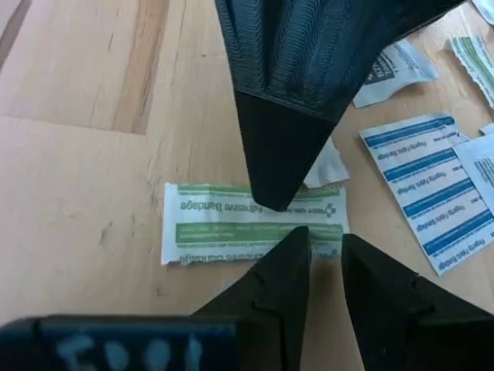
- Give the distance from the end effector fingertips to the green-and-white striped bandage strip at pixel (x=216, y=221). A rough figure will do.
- 3cm
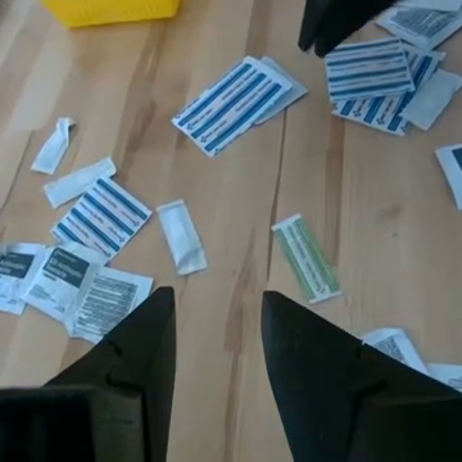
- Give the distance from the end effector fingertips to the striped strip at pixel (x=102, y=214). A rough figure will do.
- 23cm
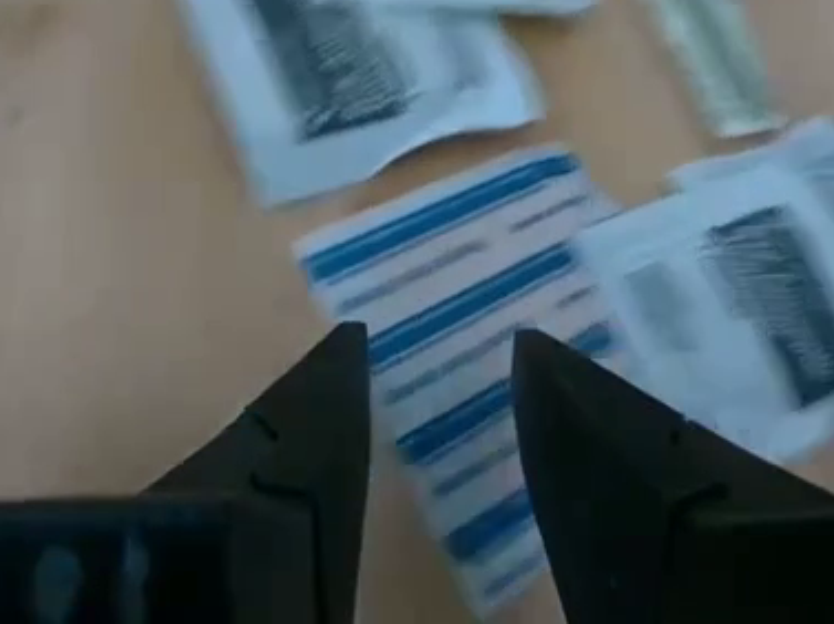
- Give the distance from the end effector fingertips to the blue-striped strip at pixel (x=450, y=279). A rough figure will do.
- 2cm
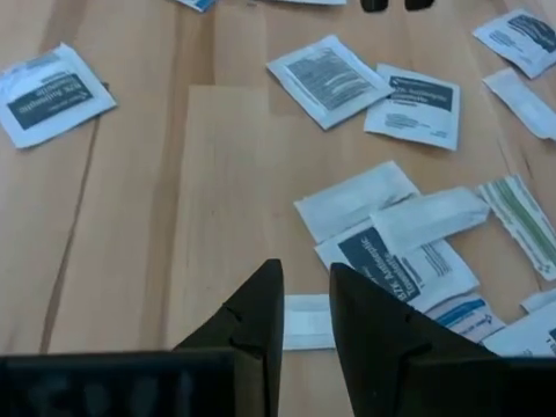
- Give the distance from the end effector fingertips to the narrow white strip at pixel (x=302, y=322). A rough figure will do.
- 5cm
